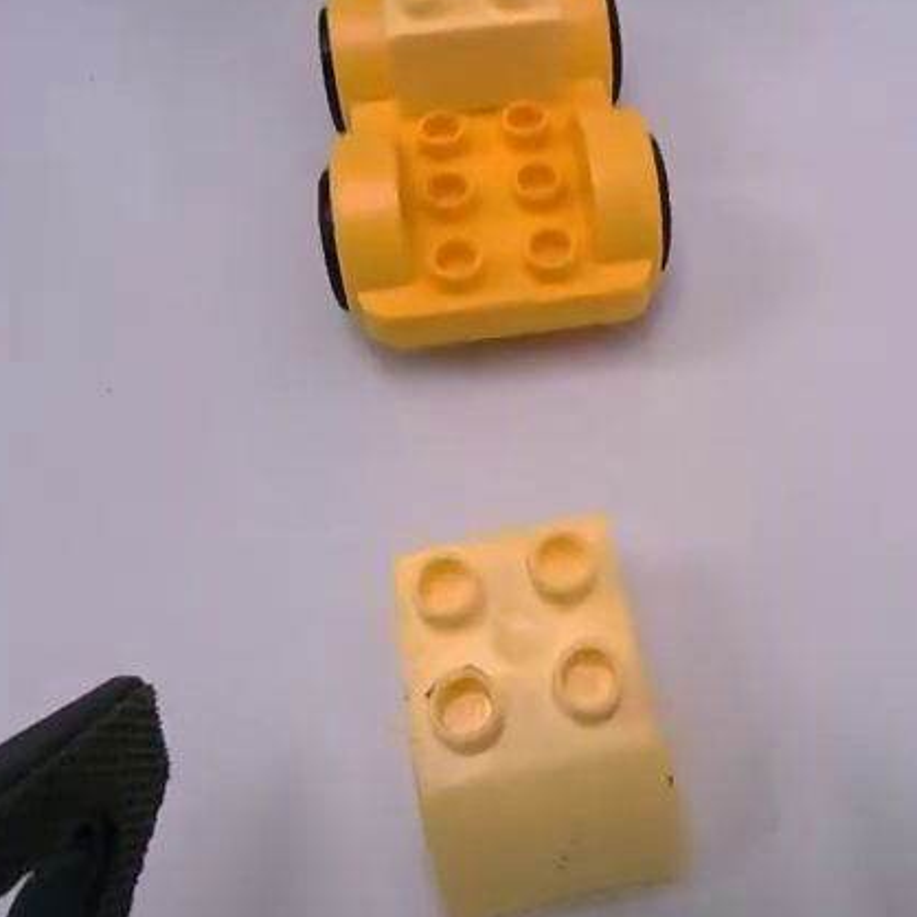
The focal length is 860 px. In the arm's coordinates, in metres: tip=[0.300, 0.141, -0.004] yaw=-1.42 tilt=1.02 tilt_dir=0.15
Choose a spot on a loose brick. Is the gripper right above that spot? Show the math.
Loose brick: pixel (529, 716)
Going straight down, the gripper lands at: (544, 751)
Error right in the picture ≈ -0.002 m
Error up in the picture ≈ 0.004 m
Picture right, in the arm's axes = (cos(yaw), sin(yaw)) = (cos(-1.42), sin(-1.42)) = (0.150, -0.989)
Picture up, in the arm's axes = (-sin(yaw), cos(yaw)) = (0.989, 0.150)
Move = error right × picture right + error up × picture up = -0.002 × (0.150, -0.989) + 0.004 × (0.989, 0.150) = (0.004, 0.003) m
New position = tip + move = (0.300, 0.141) + (0.004, 0.003) = (0.304, 0.144) m
Distance to move = √(0.004² + 0.003²) = 0.005 m
Lined up (within 0.02 m)? 0.005 < 0.02, so yes
